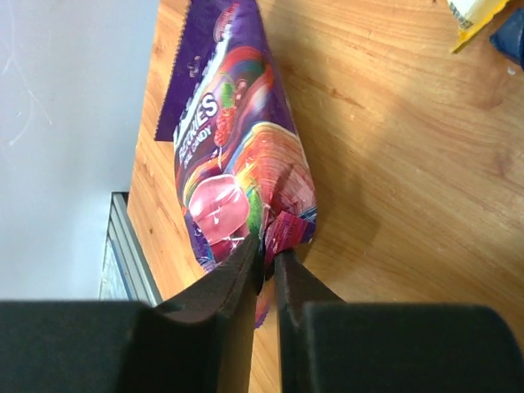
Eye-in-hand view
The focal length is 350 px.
how far is the yellow wrapper away from the gripper tips
Answer in centimeters. Use a full sentence.
=> The distance separating the yellow wrapper from the fingertips is 10.8 cm.
Tell me how much farther the gripper must advance to line up with the glossy purple packet. Answer in centimeters. Use a full sentence.
=> Only counting the approach direction, the glossy purple packet is forward of the fingertip plane by 2.4 cm.
Left of the end effector or right of it, where's the glossy purple packet? Use a full sentence.
=> Horizontally, the glossy purple packet is offset from the gripper to the left.
